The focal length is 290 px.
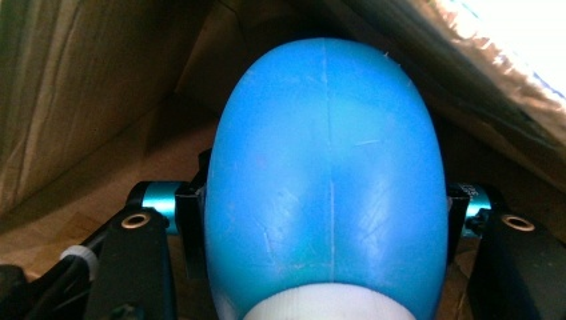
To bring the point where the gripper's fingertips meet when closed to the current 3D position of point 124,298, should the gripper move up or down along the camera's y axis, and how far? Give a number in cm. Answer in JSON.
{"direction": "down", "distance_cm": 1.7}

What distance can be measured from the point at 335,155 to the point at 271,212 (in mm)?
19

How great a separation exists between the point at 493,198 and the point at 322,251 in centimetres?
6.0

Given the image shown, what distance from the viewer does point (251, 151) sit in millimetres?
69

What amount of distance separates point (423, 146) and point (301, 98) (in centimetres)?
3.3

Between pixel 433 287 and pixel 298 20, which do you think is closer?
pixel 433 287

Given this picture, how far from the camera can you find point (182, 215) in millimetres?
83

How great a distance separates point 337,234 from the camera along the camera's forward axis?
0.062m

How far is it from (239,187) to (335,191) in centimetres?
2.2

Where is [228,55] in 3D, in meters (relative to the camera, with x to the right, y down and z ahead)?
(-0.037, -0.071, 0.196)

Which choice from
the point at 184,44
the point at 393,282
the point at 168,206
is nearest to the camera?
the point at 393,282

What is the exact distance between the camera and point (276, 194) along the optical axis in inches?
2.56

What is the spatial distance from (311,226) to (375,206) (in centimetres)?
1.5

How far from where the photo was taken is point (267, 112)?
71 millimetres

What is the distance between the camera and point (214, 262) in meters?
0.071

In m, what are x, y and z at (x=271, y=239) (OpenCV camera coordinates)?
(-0.003, 0.017, 0.063)

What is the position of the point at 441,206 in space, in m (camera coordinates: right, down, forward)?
(0.039, 0.011, 0.071)

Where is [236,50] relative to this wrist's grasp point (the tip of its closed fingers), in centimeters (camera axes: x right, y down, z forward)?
(-4.1, -8.2, 8.1)

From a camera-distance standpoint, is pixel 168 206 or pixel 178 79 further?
pixel 178 79

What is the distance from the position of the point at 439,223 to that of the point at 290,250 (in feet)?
0.121

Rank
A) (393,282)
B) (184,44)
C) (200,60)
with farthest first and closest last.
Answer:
(200,60) > (184,44) > (393,282)

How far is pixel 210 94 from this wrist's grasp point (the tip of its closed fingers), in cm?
12.4

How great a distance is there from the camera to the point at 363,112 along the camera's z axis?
6.9 cm

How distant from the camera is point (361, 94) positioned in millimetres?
71

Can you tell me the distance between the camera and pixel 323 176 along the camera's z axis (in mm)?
65

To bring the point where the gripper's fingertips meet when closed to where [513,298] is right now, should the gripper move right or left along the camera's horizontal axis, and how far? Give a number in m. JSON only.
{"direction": "right", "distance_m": 0.036}
